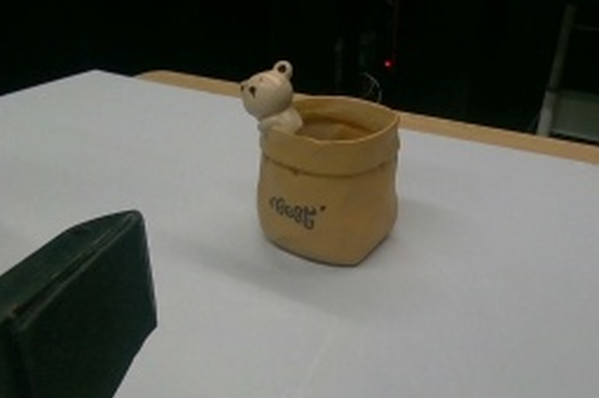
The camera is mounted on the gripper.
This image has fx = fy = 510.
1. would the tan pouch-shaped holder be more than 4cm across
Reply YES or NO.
YES
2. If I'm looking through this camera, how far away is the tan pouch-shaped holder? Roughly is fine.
27cm
